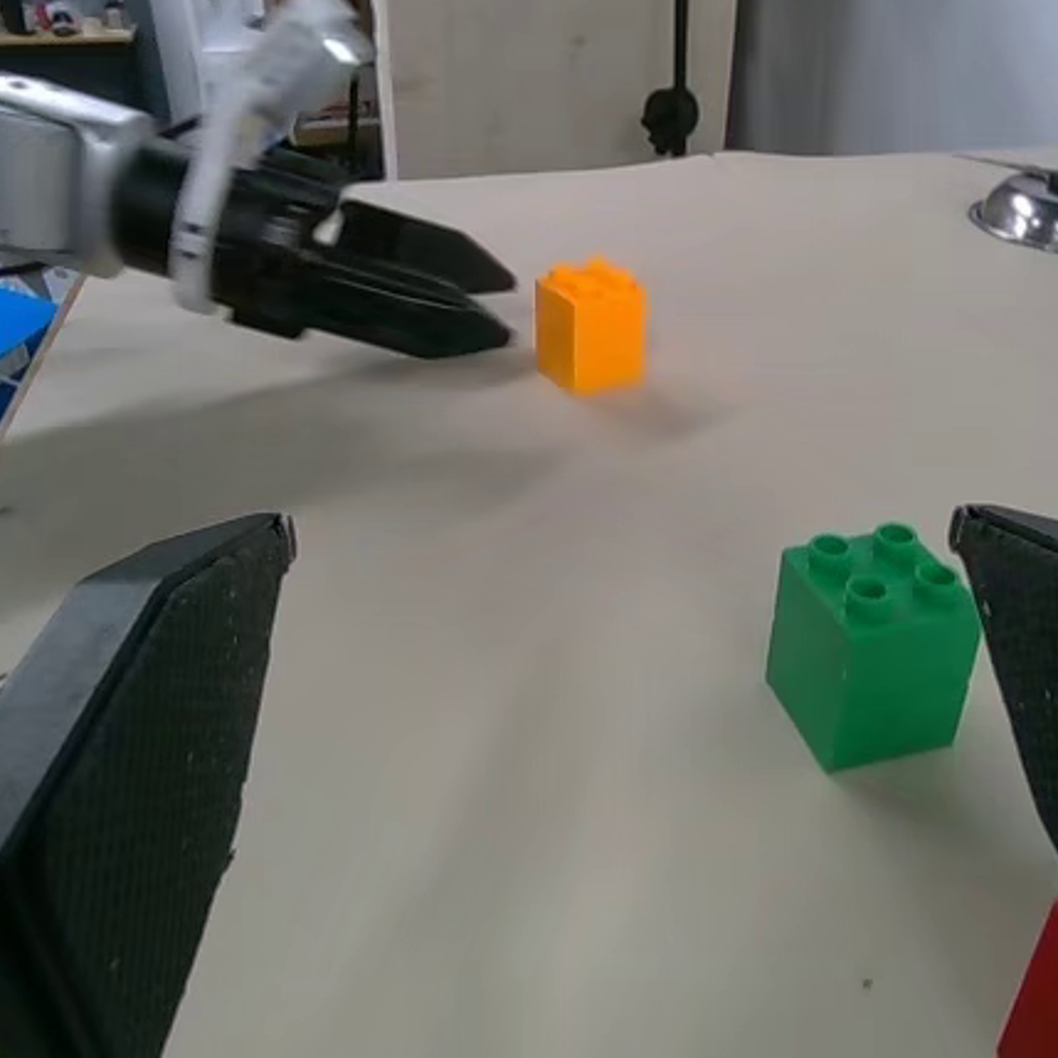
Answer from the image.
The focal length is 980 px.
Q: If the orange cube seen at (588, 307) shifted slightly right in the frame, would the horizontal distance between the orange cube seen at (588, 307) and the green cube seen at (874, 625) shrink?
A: yes
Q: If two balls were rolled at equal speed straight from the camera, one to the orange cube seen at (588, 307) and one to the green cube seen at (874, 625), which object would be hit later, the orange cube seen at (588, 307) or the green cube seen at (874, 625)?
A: the orange cube
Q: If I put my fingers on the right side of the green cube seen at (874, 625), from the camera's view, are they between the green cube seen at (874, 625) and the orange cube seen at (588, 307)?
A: no
